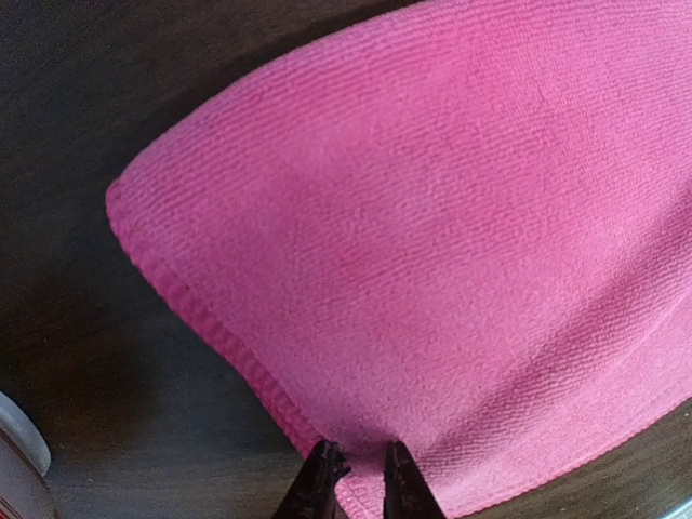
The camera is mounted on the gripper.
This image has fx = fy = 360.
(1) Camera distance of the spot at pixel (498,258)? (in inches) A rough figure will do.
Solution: It's roughly 3 in from the lens.
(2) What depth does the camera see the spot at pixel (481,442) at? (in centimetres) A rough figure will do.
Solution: About 9 cm from the camera.
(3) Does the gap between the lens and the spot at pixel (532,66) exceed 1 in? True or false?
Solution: true
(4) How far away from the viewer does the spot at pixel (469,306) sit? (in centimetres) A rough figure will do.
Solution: Its depth is about 8 cm.
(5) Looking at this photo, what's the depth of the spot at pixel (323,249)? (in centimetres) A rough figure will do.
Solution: That's 7 cm.
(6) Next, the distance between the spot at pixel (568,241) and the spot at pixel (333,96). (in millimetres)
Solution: Best guess: 62 mm.
